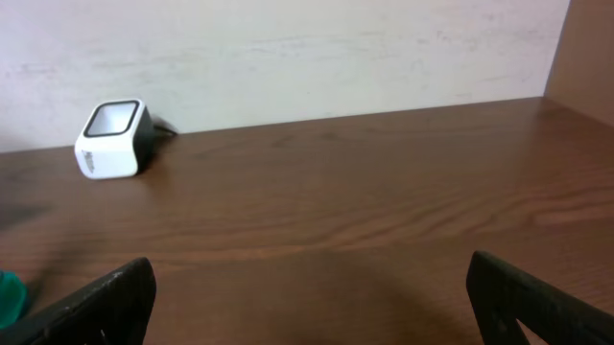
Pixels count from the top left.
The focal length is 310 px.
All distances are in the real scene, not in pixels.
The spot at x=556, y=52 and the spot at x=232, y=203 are 65.5 centimetres apart.
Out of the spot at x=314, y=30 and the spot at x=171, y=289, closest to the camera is the spot at x=171, y=289.
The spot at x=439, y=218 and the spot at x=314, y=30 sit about 37.0 centimetres from each other.
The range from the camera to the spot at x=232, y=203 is 40.0 centimetres.
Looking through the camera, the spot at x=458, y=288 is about 27.0 centimetres away.
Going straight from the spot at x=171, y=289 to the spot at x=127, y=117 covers 31.6 centimetres.
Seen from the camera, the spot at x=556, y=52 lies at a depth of 58.2 centimetres.
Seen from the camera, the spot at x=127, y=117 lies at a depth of 48.6 centimetres.
